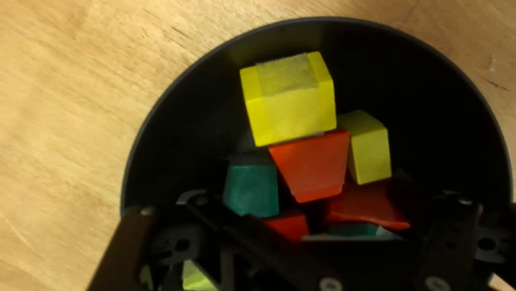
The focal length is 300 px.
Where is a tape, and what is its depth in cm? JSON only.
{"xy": [287, 75], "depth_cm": 13.0}
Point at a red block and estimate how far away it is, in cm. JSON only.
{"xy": [313, 168], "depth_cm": 14.7}
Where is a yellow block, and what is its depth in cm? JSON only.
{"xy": [294, 113], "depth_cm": 13.1}
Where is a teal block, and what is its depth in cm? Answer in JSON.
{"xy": [252, 189], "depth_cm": 16.0}
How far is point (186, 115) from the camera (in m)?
0.140
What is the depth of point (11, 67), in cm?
17.7
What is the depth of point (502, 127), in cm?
19.1
